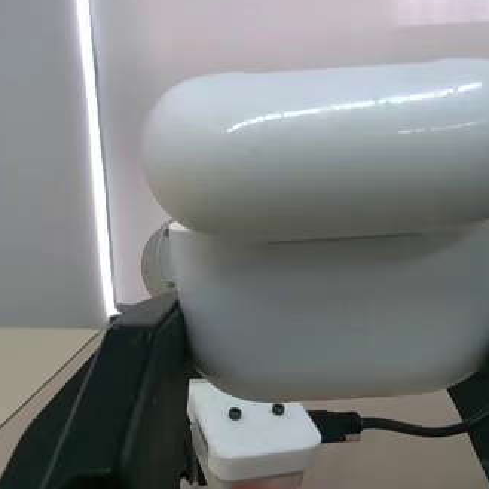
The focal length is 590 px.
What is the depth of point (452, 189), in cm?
7.1
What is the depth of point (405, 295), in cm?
8.6
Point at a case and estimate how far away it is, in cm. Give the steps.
Position in the image: (341, 292)
Opposite edges: (339, 69), (359, 397)
Span in pixels = sqrt((359 - 339)^2 + (397 - 69)^2) = 329 px
True span: about 4.9 cm
Distance = focal length * true span / span in pixels = 590 * 4.9 / 329 = 8.8 cm
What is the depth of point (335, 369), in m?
0.090
